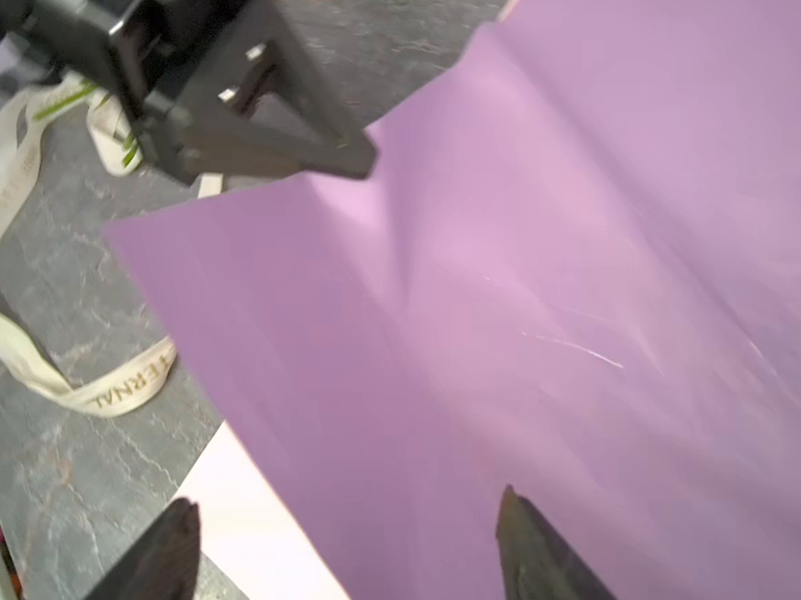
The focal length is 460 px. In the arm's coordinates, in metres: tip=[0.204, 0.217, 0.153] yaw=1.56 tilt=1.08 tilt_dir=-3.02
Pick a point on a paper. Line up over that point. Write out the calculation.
Paper: at (599, 307)
Going straight down, the gripper lands at: (414, 565)
Gap right in the image ≈ 0.106 m
Gap up in the image ≈ 0.106 m
Image right, in the arm's axes = (cos(yaw), sin(yaw)) = (cos(1.56), sin(1.56)) = (0.011, 1.000)
Image up, in the arm's axes = (-sin(yaw), cos(yaw)) = (-1.000, 0.011)
Move = gap right · image right + gap up · image up = 0.106 · (0.011, 1.000) + 0.106 · (-1.000, 0.011) = (-0.105, 0.107) m
Target = tip + move = (0.204, 0.217) + (-0.105, 0.107) = (0.099, 0.324) m
Distance to move = √((-0.105)² + 0.107²) = 0.150 m
Lined up before moving (within 0.02 m)? 0.150 ≥ 0.02, so no
